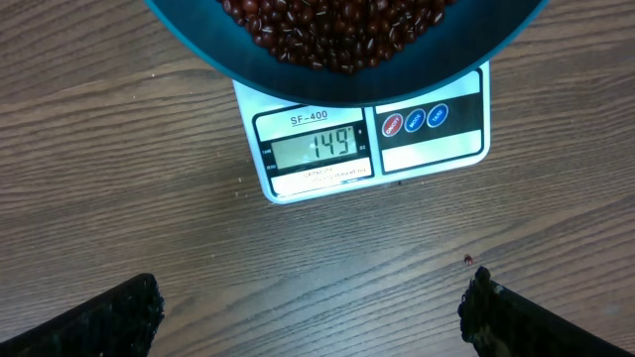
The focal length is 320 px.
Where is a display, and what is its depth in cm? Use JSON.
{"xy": [322, 145], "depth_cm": 20.5}
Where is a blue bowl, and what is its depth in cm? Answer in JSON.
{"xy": [483, 23], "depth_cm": 13.3}
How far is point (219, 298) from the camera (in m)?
0.25
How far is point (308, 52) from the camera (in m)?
0.16
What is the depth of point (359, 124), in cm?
20.2
